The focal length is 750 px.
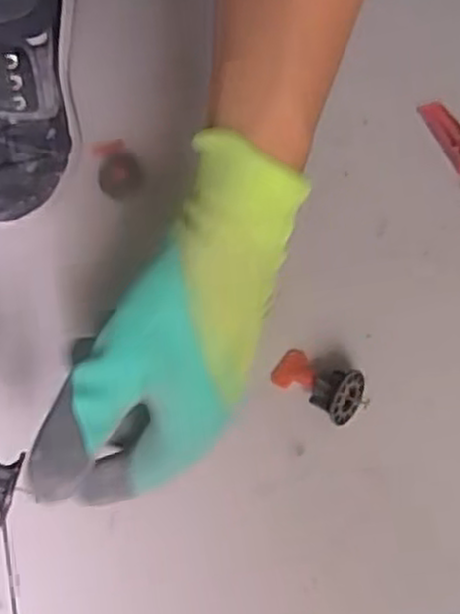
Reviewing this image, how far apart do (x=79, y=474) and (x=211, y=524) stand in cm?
15.1

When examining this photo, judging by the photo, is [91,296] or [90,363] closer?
[90,363]

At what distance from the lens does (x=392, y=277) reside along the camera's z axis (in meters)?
0.501

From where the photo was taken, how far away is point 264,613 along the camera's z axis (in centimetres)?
41.0

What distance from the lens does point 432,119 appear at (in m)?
0.561

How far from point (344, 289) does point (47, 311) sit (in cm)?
19.8

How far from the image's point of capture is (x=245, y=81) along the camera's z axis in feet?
1.018

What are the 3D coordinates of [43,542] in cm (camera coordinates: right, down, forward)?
(-10.5, 13.2, 42.3)

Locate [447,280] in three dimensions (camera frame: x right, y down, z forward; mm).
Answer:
(143, -18, 501)

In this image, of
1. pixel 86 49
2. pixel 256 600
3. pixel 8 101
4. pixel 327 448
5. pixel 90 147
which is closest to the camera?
pixel 256 600

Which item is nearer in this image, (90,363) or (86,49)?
(90,363)

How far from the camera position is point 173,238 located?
1.011ft

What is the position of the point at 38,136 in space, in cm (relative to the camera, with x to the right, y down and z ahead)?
(-13.4, -12.0, 51.5)

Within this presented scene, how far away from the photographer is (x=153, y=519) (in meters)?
0.434

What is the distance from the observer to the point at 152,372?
0.301 m

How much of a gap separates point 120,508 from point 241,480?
0.236 feet

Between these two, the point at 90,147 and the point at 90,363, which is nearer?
the point at 90,363

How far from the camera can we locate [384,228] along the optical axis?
0.516 meters

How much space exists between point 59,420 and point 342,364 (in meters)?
0.219

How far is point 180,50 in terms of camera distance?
1.962 feet

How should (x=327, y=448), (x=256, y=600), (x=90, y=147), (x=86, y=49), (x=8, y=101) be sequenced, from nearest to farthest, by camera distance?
1. (x=256, y=600)
2. (x=327, y=448)
3. (x=8, y=101)
4. (x=90, y=147)
5. (x=86, y=49)

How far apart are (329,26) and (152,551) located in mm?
291

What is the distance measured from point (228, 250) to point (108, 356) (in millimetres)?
65
